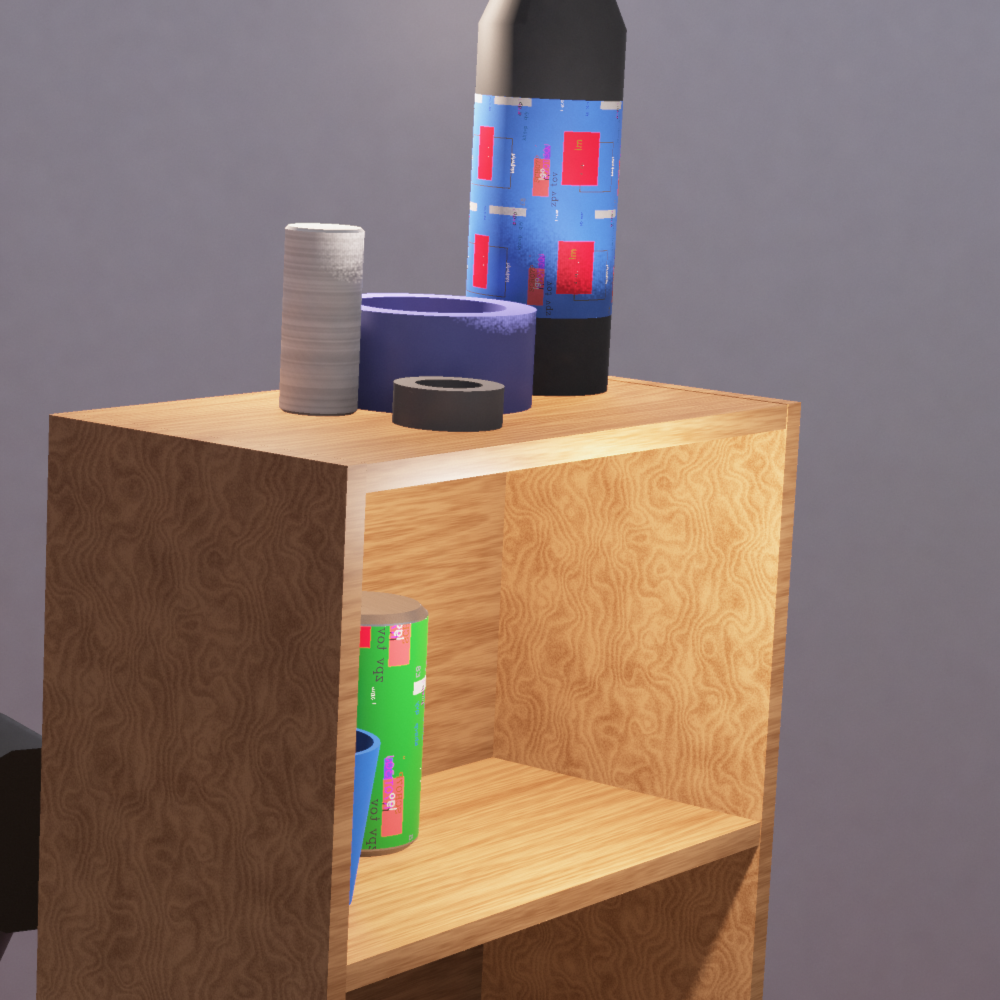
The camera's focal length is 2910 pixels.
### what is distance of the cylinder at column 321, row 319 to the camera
1.36 metres

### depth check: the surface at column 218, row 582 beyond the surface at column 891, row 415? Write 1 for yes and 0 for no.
0

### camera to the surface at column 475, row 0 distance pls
4.36 metres

